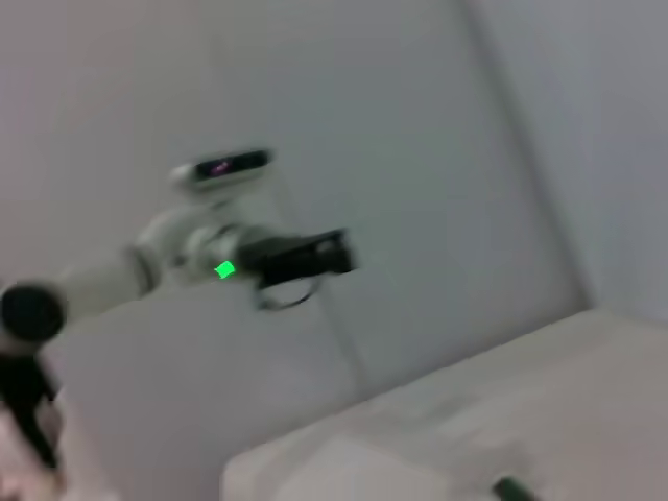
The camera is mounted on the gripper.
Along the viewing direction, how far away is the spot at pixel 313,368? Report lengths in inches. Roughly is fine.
Approximately 36 inches.

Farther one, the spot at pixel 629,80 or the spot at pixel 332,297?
The spot at pixel 332,297, I'd say.

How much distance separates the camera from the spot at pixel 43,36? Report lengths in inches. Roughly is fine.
Approximately 32 inches.

